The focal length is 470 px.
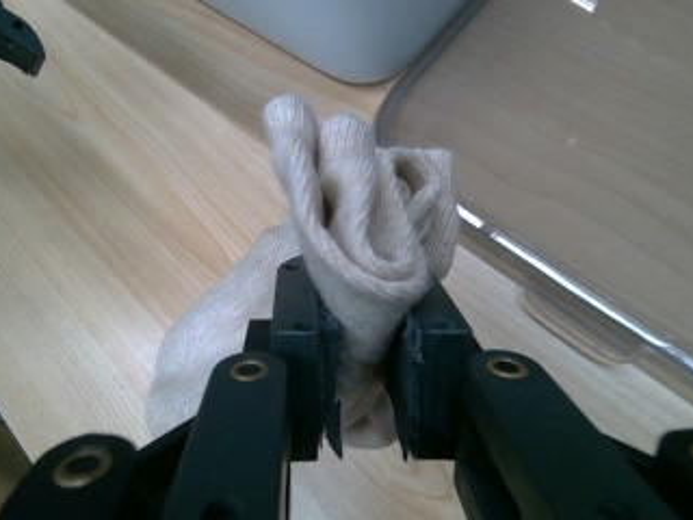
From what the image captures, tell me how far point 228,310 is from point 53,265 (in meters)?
0.173

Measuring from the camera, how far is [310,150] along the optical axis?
8.2 cm

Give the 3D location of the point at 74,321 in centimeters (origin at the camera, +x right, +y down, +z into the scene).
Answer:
(-12.9, 2.9, 21.2)

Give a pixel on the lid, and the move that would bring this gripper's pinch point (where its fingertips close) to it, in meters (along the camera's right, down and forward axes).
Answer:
(633, 163), offset (0.113, -0.047, 0.082)

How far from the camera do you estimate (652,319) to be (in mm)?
177

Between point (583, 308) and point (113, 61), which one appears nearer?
point (583, 308)

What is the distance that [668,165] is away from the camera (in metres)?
0.192

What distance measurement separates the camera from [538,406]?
0.208 feet

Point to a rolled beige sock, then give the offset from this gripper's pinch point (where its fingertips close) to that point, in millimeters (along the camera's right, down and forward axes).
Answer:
(362, 228), offset (3, -14, -32)

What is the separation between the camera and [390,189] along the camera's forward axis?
0.087 metres

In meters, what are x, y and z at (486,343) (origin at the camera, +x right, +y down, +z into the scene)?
(0.053, 0.032, 0.183)

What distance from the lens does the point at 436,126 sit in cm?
21.2

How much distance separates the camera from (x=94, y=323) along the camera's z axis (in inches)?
8.29

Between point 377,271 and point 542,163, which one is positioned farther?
point 542,163

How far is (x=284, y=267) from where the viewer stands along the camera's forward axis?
95 millimetres

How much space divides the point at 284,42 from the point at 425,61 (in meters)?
0.067

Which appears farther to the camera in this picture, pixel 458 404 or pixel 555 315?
pixel 555 315

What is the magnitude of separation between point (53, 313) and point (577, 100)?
25.6 centimetres

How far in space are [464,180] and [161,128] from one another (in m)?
0.153
